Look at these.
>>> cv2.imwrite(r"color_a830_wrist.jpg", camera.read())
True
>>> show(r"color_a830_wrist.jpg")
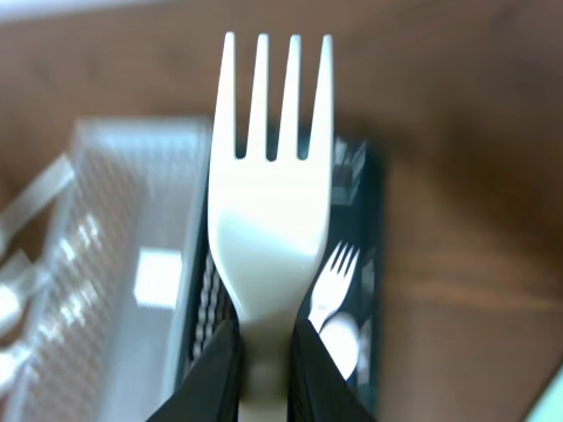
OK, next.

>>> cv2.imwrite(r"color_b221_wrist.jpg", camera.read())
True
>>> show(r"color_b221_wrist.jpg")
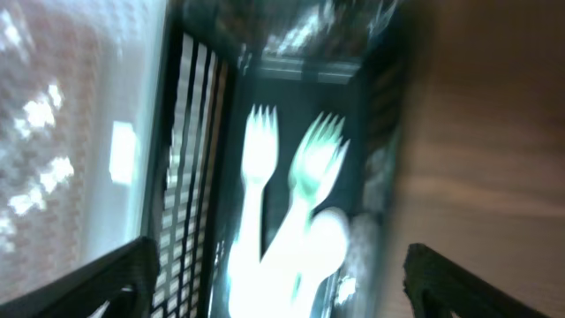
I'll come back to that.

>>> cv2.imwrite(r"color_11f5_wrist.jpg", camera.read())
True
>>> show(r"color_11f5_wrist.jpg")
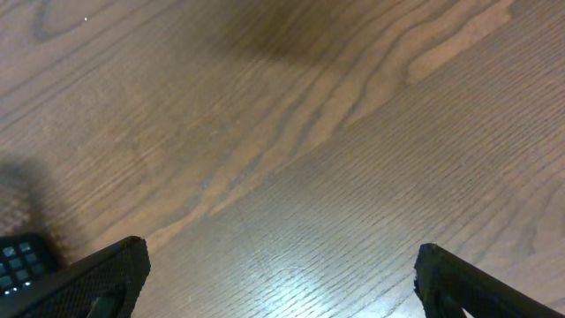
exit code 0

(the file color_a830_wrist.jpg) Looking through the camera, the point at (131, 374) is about 34.2 cm away.
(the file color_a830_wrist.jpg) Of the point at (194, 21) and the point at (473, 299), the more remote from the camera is the point at (194, 21).
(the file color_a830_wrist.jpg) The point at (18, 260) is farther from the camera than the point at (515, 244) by 10.0 cm.
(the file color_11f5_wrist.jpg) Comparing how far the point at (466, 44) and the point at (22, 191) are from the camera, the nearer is the point at (466, 44).
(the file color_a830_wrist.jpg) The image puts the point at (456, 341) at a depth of 29.5 cm.
